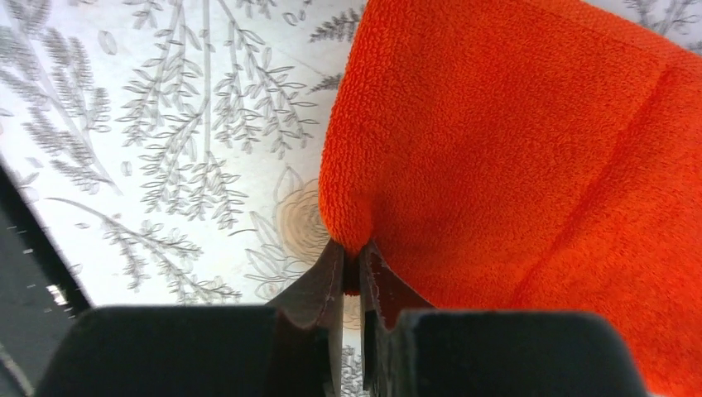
distance camera the surface at (292, 169) -> Depth: 146 millimeters.
Who's closer to the camera, the surface at (142, 267) or the surface at (373, 275)? -> The surface at (373, 275) is the nearer one.
Compute the depth of the surface at (122, 148) in camera coordinates. -> About 142 millimeters.
Need depth of the surface at (415, 138) from the camera. -> The surface at (415, 138) sits about 133 millimeters away.
Could you tell me how far apart the surface at (373, 275) and the surface at (122, 148) really are? -> Estimated: 115 millimeters.
Depth to the surface at (93, 60), please. -> 133 millimeters or so.
I'm wondering how far the surface at (93, 60) is from the surface at (204, 243). -> Around 81 millimeters, point to point.
What distance is the surface at (204, 243) from the camera at? -> Approximately 154 millimeters.
